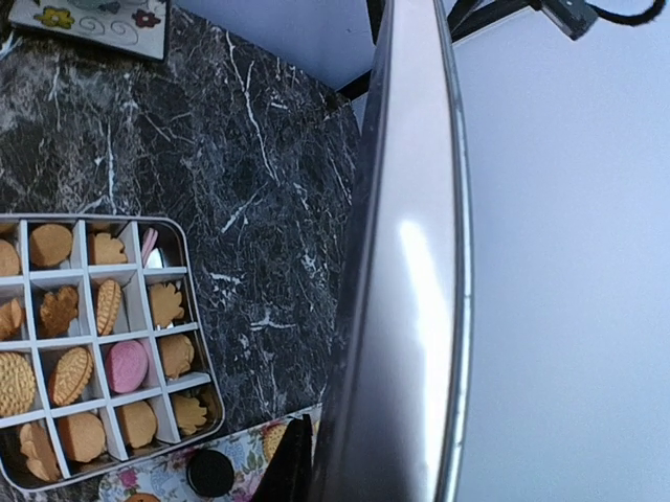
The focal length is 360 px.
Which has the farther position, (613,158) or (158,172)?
(613,158)

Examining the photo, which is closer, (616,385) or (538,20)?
(616,385)

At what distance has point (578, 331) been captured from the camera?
1.583 feet

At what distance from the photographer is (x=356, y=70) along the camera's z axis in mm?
737

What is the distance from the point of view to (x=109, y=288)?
23.0 centimetres

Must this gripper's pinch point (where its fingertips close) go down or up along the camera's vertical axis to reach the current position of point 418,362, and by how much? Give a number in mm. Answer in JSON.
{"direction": "up", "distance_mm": 35}

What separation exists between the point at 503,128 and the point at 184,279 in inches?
23.64

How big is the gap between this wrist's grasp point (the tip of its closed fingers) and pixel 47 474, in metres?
0.200

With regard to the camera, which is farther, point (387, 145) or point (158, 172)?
point (158, 172)

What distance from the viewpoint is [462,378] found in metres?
0.050

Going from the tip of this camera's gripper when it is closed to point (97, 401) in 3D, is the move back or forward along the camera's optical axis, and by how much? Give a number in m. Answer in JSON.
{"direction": "forward", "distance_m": 0.101}

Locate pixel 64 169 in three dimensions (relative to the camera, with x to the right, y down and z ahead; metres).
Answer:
(-0.238, -0.075, 0.262)

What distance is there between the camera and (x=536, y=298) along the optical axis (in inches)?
21.05

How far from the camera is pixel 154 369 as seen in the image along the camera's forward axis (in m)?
0.238

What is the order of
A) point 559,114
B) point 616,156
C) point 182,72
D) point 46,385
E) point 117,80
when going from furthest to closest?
point 559,114 → point 616,156 → point 182,72 → point 117,80 → point 46,385

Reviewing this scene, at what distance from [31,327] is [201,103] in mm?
347

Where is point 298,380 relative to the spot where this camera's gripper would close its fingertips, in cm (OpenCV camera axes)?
(-3.2, 10.3, 31.8)

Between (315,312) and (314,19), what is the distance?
525 millimetres

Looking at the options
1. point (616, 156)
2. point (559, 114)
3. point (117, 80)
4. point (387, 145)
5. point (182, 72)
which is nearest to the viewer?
point (387, 145)

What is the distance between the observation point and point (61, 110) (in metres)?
0.268

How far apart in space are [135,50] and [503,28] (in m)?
0.681

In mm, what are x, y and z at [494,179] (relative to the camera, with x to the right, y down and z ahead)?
(310, -132, 597)

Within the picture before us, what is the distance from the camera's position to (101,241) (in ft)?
0.841

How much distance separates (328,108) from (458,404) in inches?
27.69

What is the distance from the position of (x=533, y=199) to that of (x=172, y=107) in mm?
579

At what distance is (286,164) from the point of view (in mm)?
520

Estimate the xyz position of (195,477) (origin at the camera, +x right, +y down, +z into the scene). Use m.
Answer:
(-0.113, 0.197, 0.256)
